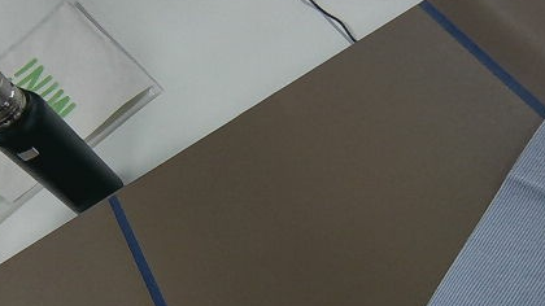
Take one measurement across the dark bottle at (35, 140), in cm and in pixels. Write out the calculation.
True span ≈ 7.0 cm
Edges: (15, 161), (60, 116)
Apparent span = √((60 - 15)² + (161 - 116)²) = 64 px
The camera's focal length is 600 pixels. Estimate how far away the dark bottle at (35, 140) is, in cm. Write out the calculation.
Distance from the camera = focal length × true span / apparent span = 600 × 7.0 / 64 = 65.6 cm
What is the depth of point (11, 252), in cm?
80.1
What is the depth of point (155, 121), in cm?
83.4
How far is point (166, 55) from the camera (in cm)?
88.4
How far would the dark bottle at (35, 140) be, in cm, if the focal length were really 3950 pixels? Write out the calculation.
Distance from the camera = focal length × true span / apparent span = 3950 × 7.0 / 64 = 432.0 cm
